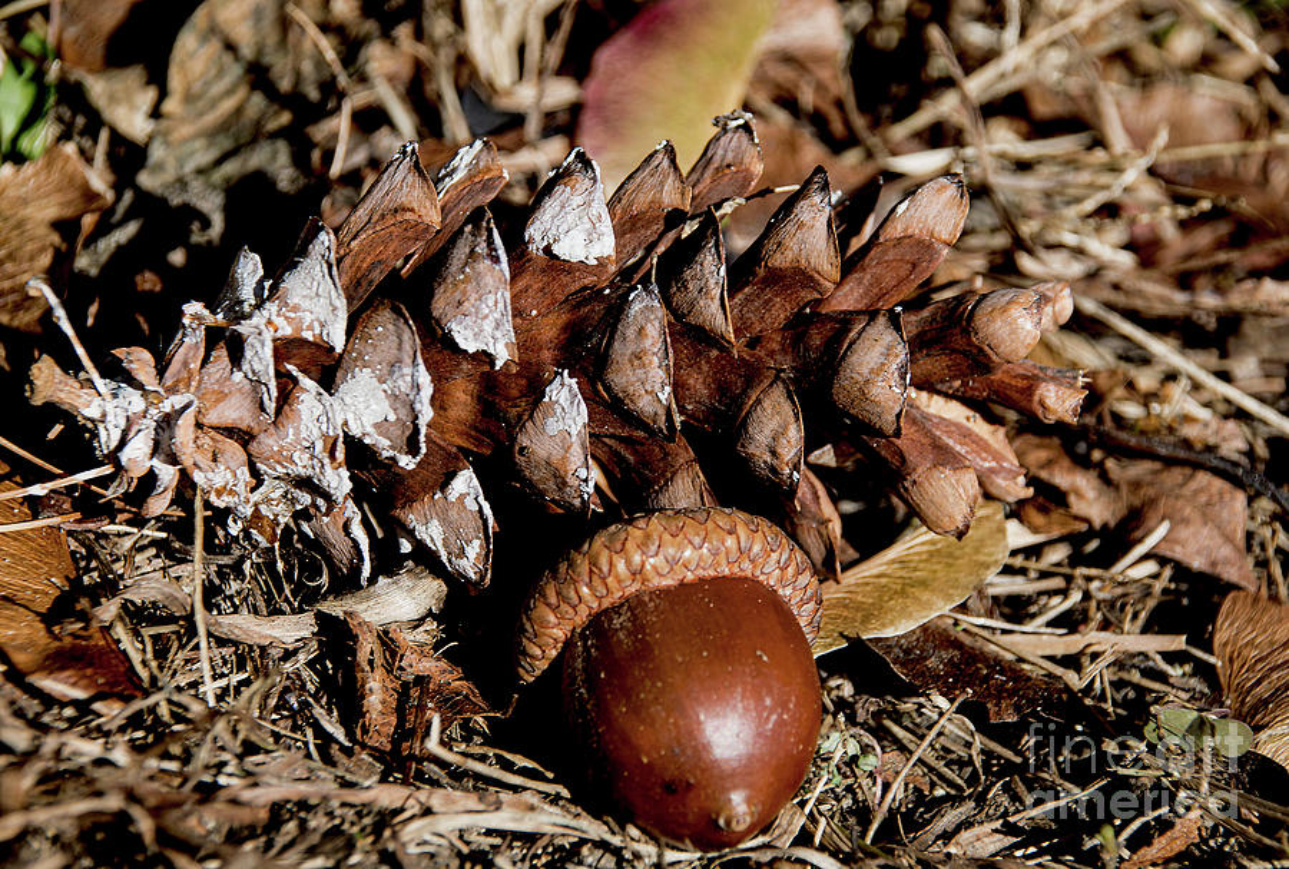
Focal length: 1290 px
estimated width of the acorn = 2.6 centimetres
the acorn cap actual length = 2.5 centimetres
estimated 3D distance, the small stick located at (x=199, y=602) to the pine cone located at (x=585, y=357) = 4.1 centimetres
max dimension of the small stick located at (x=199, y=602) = 1.9 centimetres
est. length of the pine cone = 9.2 centimetres
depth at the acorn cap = 11.7 centimetres
